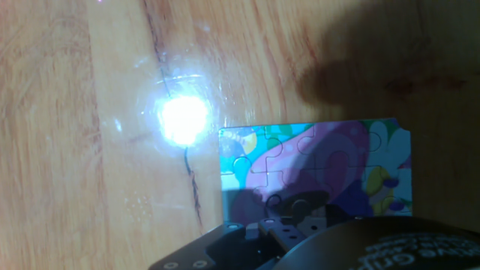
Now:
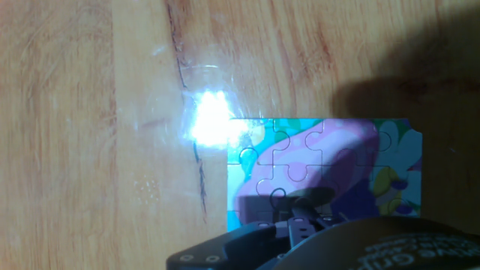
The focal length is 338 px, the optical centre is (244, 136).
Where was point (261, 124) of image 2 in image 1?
[252, 132]
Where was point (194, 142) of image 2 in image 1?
[185, 155]
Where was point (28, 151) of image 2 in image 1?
[8, 175]
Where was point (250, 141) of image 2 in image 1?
[243, 150]
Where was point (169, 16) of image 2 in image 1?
[149, 26]
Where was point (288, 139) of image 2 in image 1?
[280, 145]
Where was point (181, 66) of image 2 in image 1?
[166, 77]
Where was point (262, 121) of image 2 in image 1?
[253, 128]
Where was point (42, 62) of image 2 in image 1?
[15, 80]
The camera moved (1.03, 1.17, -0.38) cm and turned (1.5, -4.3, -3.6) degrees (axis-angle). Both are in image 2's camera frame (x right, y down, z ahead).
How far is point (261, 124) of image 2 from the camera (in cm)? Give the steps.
In image 1: (252, 132)
Lens distortion: small
Without the rotation = (252, 132) rotated by (-1.5, 4.3, 3.6) degrees = (277, 142)
Disparity in y = 142 − 124 = 18 px
Pixels from centre = 142 − 136 = 6 px
Depth = (focal length × move down − pixels from centre × move ahead) ÷ disparity = (338 × 1.17 − 6 × (-0.38)) ÷ 18 = (395.46 − (-2.28)) ÷ 18 = 397.74 ÷ 18 = 22.1 cm
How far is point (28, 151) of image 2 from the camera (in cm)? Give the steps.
In image 1: (8, 175)
Lens distortion: small
Without the rotation = (8, 175) rotated by (-1.5, 4.3, 3.6) degrees = (41, 168)
Disparity in y = 168 − 151 = 17 px
Pixels from centre = 168 − 136 = 32 px
Depth = (focal length × move down − pixels from centre × move ahead) ÷ disparity = (338 × 1.17 − 32 × (-0.38)) ÷ 17 = (395.46 − (-12.16)) ÷ 17 = 407.62 ÷ 17 = 24.0 cm
